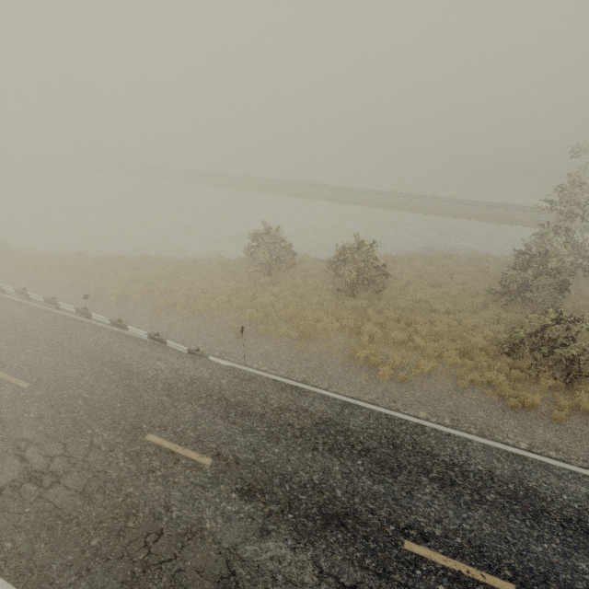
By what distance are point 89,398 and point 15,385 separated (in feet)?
9.52

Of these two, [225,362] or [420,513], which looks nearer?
[420,513]

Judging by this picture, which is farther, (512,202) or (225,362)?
(512,202)

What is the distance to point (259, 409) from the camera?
9758 millimetres

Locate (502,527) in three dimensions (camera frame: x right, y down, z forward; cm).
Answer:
(503, 563, 710)

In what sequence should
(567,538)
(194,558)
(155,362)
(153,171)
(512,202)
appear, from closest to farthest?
(194,558) → (567,538) → (155,362) → (512,202) → (153,171)

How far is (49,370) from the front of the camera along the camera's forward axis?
35.8 ft

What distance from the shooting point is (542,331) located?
11.3 metres

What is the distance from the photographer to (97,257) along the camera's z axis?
18.7m

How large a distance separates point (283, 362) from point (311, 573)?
6601 millimetres

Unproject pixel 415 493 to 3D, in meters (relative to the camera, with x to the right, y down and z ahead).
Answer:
(3.16, 5.20, 7.69)

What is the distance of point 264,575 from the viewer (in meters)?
6.26

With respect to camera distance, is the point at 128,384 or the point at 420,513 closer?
the point at 420,513

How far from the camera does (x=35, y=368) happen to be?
11.0 meters

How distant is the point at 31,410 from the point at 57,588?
5.42 metres

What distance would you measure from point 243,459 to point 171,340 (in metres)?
6.58

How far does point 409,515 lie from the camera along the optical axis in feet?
23.8

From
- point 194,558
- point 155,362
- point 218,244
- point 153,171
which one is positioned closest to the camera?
point 194,558

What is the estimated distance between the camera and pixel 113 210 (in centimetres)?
3136

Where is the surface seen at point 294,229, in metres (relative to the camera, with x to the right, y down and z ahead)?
(-0.04, -5.97, 27.09)
